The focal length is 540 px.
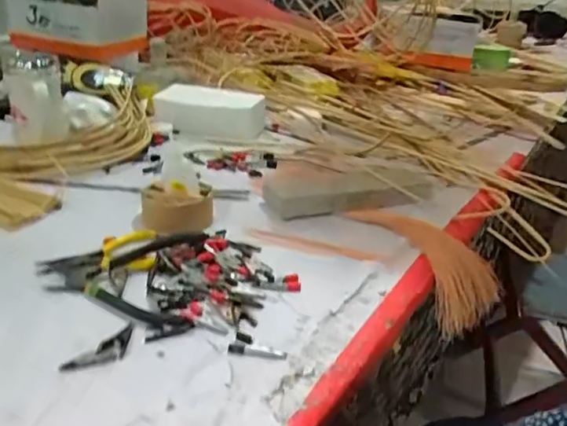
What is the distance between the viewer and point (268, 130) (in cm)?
96.9

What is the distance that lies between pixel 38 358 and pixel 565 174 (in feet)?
8.46

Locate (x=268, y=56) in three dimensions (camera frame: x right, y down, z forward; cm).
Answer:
(-3.5, -37.5, 129.9)

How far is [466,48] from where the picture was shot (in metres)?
1.32

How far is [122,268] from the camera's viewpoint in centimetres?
53.2

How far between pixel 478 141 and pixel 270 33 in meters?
0.54

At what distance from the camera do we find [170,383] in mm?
400

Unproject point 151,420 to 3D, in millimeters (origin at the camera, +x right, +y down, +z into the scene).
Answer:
(-90, 142, 369)

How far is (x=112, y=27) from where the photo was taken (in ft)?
3.74

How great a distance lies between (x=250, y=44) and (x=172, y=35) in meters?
0.19

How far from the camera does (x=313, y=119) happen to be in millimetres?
972

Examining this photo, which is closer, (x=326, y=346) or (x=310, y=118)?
(x=326, y=346)

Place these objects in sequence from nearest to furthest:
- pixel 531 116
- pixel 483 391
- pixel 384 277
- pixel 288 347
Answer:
pixel 288 347 < pixel 384 277 < pixel 531 116 < pixel 483 391

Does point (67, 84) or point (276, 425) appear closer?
point (276, 425)

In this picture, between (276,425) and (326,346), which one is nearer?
(276,425)

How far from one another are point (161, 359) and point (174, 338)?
0.084 feet

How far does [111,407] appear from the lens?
1.232 feet

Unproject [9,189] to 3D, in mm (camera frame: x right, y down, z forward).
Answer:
(-344, -29, 679)

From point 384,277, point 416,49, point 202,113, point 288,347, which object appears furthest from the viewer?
point 416,49

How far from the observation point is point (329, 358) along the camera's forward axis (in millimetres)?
439

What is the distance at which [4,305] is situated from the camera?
482 mm

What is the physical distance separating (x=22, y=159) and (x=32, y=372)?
415mm

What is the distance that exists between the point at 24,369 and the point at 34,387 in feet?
0.08
